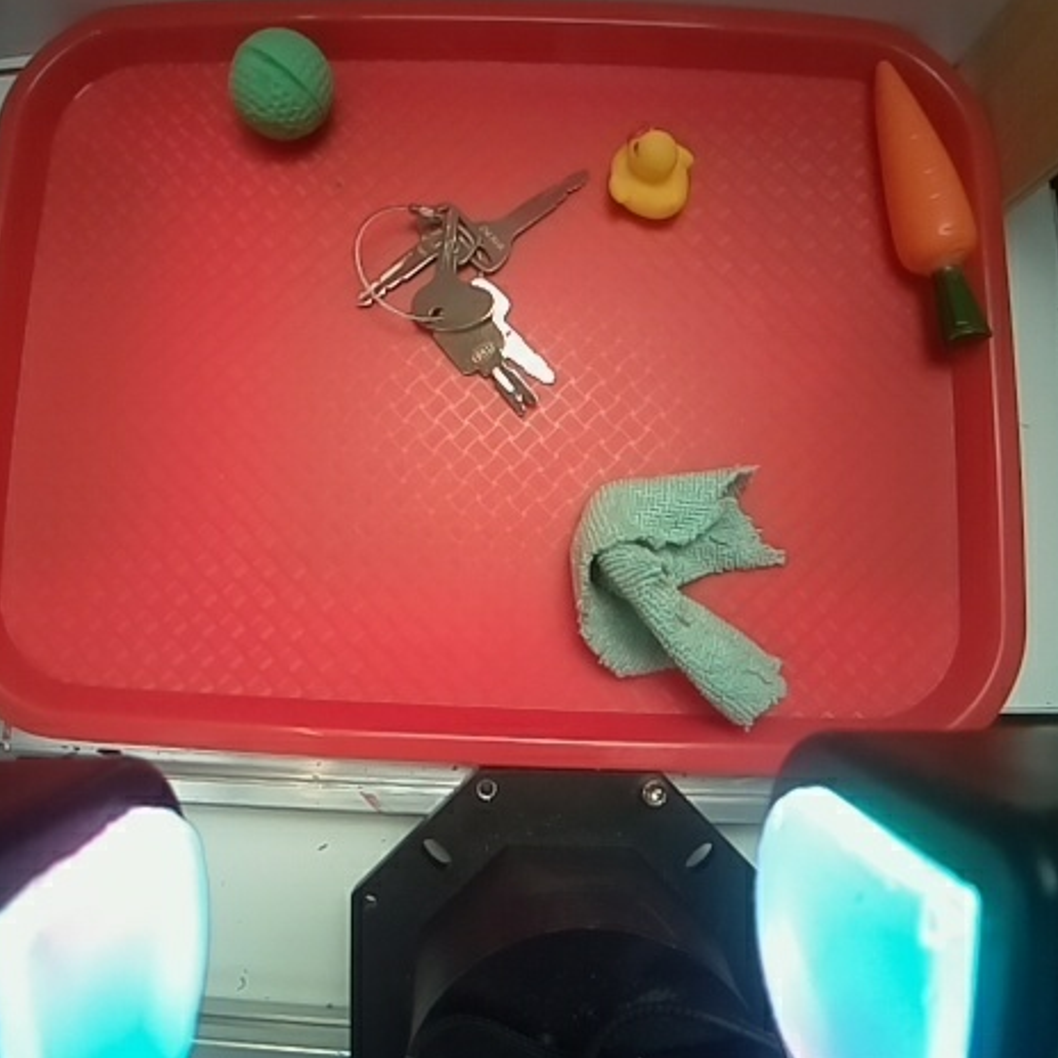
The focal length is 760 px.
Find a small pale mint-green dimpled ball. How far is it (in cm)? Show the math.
Location: (281, 85)
Edges: (229, 84), (334, 84)
Apparent size = 334 − 229 = 105 px
True size ≈ 4.3 cm
Depth = focal length × true size ÷ apparent size = 760 × 4.3 ÷ 105 = 31.1 cm
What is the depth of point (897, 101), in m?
0.301
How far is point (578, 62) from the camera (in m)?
0.321
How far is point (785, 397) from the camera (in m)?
0.306
